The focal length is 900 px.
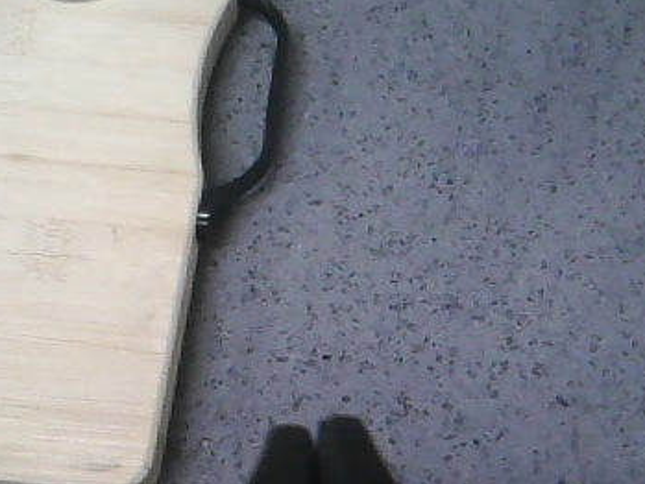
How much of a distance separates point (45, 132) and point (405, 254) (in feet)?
0.408

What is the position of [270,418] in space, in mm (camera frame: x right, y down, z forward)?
(-16, 53, 272)

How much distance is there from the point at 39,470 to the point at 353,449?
0.542 ft

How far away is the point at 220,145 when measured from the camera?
1.035ft

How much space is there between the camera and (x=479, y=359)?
28.3 centimetres

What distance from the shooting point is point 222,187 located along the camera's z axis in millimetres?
294

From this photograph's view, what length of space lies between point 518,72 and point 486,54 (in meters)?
0.014

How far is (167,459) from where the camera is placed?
0.267 meters

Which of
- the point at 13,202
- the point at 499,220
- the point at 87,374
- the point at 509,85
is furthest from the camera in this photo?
the point at 509,85

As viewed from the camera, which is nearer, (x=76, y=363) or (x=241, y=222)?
(x=76, y=363)

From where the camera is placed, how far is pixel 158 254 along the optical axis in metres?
0.277

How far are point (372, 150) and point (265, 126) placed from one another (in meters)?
0.039

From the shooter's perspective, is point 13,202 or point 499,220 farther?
point 499,220

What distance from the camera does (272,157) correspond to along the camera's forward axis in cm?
31.0

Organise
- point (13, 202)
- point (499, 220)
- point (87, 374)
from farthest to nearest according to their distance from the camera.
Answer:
point (499, 220)
point (13, 202)
point (87, 374)

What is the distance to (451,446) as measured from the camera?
0.270m

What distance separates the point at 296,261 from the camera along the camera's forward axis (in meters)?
0.296

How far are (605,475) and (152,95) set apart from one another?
7.35 inches

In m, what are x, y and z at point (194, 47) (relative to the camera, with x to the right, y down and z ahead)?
(-0.044, -0.067, 0.313)

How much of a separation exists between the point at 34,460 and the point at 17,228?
0.240ft

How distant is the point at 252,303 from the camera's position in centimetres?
28.9

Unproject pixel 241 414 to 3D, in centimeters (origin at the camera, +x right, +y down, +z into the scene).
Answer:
(-2.5, 5.2, 27.3)

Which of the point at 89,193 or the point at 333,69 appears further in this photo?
the point at 333,69
